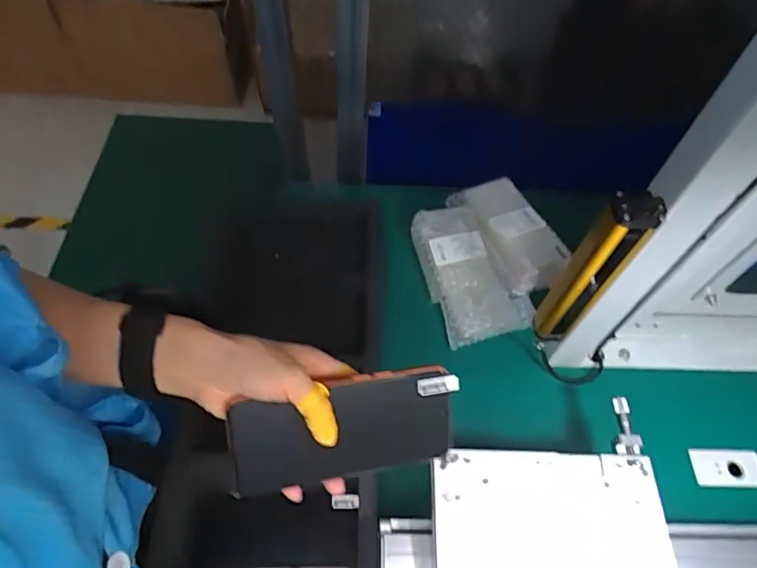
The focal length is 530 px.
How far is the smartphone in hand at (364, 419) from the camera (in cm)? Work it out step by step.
Opposite edges: (227, 437), (459, 388)
True size ≈ 17.5 cm
Size in the image = sqrt((459 - 227)^2 + (437 - 388)^2) = 237 px
Distance from the camera = focal length * true size / size in the image = 530 * 17.5 / 237 = 39.1 cm
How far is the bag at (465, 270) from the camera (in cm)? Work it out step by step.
Opposite edges: (443, 208), (494, 337)
True size ≈ 18.4 cm
Size in the image = sqrt((494 - 443)^2 + (337 - 208)^2) = 139 px
Distance from the camera = focal length * true size / size in the image = 530 * 18.4 / 139 = 70.2 cm
